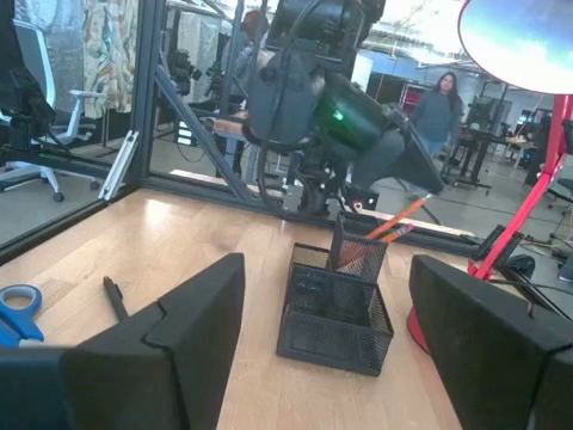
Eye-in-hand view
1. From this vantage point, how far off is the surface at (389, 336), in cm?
37.8 centimeters
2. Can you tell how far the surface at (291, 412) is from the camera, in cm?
33.0 centimeters
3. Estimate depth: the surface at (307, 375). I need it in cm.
37.6 centimeters
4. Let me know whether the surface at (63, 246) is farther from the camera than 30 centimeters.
yes
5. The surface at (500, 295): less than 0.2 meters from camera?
yes
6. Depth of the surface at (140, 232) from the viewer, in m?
0.596 meters
